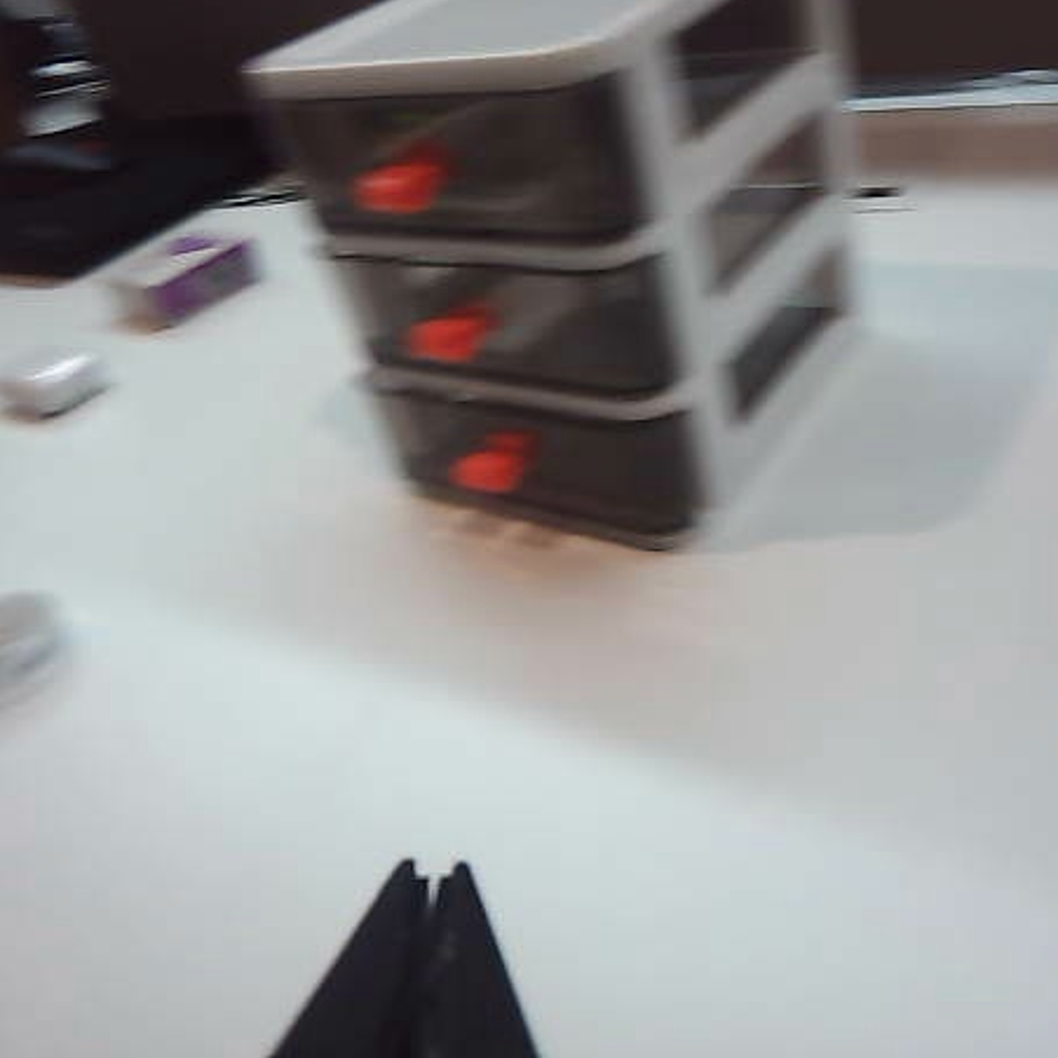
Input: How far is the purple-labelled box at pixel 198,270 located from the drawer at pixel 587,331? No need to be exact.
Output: 37 centimeters.
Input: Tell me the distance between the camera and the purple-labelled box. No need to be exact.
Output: 61 centimeters.
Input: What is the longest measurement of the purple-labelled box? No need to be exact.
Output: 8 centimeters.
